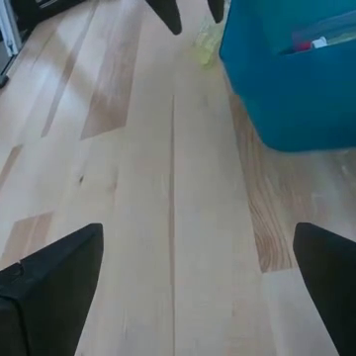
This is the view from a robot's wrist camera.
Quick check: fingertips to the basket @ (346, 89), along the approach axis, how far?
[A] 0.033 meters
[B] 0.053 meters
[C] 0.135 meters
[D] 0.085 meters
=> [B]
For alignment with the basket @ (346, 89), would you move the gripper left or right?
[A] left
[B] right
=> [B]
